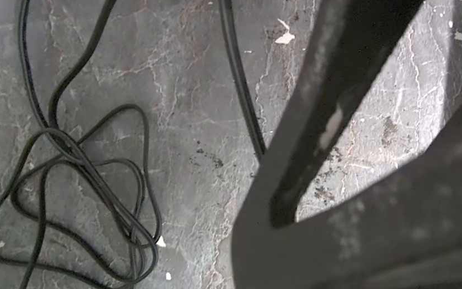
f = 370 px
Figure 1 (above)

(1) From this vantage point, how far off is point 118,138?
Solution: 19.7 centimetres
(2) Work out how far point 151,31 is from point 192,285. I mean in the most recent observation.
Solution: 11.7 centimetres
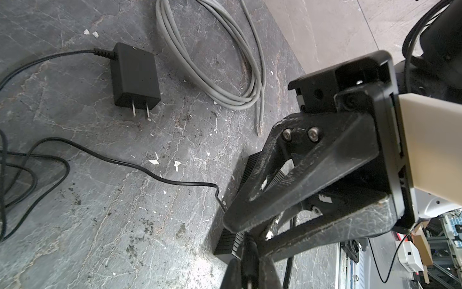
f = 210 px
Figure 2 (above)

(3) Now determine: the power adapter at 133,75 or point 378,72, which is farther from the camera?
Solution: The power adapter at 133,75
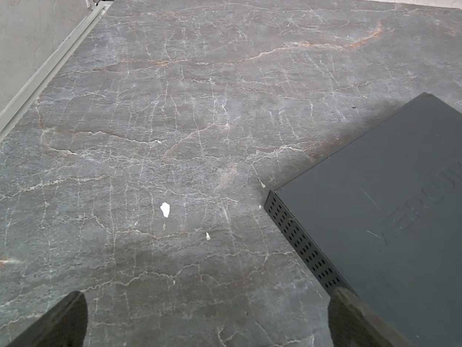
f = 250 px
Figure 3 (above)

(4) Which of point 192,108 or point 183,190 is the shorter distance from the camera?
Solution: Point 183,190
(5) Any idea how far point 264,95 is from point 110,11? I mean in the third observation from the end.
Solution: 8.0 centimetres
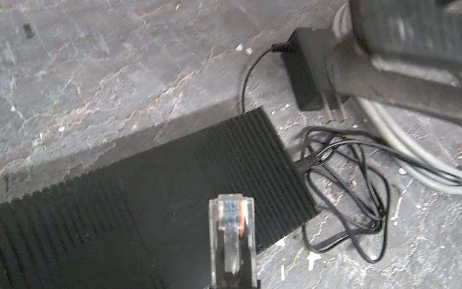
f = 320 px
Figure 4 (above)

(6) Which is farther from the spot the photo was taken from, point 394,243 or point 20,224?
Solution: Point 394,243
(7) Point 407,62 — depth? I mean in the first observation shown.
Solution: 18.5 centimetres
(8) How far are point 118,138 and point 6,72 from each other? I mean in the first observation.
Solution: 5.5 centimetres
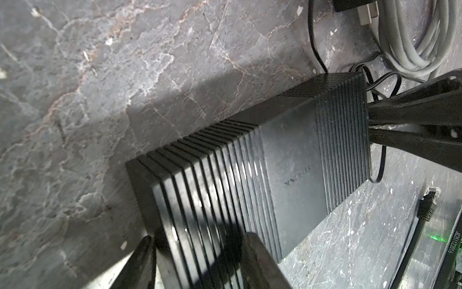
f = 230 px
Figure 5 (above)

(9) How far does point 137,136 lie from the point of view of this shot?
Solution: 9.2 centimetres
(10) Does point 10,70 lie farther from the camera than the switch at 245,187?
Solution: No
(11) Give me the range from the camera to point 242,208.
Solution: 9.8 centimetres
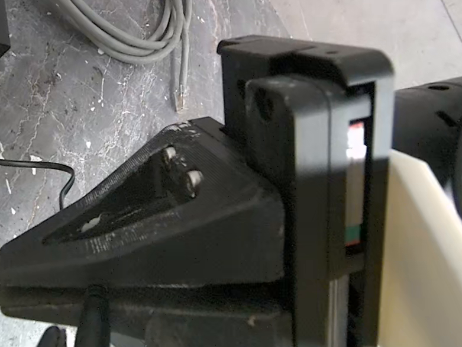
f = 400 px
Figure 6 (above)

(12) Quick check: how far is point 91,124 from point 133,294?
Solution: 18.0 centimetres
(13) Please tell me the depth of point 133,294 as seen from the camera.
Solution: 10.9 centimetres
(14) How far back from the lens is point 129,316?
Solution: 10.8 centimetres
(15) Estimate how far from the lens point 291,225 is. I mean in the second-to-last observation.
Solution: 11.9 centimetres
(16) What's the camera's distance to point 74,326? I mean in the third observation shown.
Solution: 8.3 centimetres
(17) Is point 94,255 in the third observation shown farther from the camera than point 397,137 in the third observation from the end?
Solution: No
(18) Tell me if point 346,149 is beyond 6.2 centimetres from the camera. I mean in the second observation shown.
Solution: Yes
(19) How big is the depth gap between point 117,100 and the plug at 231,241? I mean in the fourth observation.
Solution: 10.7 centimetres
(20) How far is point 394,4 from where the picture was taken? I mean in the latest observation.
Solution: 67.9 centimetres
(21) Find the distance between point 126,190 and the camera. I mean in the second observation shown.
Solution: 19.7 centimetres
